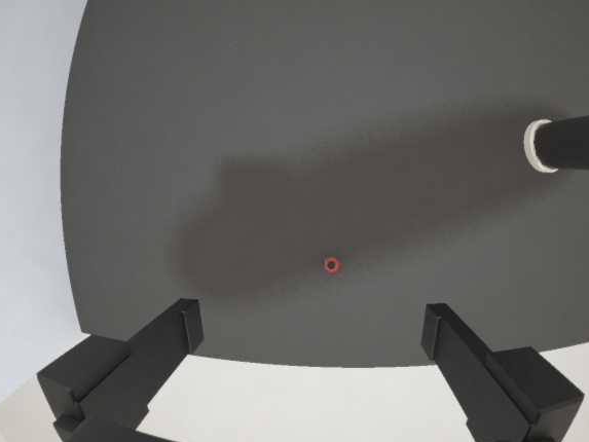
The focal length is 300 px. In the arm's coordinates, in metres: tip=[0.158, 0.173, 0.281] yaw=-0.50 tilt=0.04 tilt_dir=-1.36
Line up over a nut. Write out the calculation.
Nut: pixel (331, 268)
Spot straight below the gripper: (317, 227)
Error right in the image: about 0.020 m
Error up in the image: about -0.058 m
Image right, in the arm's axes = (cos(yaw), sin(yaw)) = (cos(-0.50), sin(-0.50)) = (0.878, -0.479)
Image up, in the arm's axes = (-sin(yaw), cos(yaw)) = (0.479, 0.878)
Move = error right * image right + error up * image up = 0.020 * (0.878, -0.479) + (-0.058) * (0.479, 0.878) = (-0.010, -0.061) m
Goal = tip + move = (0.158, 0.173) + (-0.010, -0.061) = (0.148, 0.112) m
Distance to move = sqrt((-0.010)^2 + (-0.061)^2) = 0.062 m
Lined up before moving (within 0.02 m)? 0.062 >= 0.02, so no
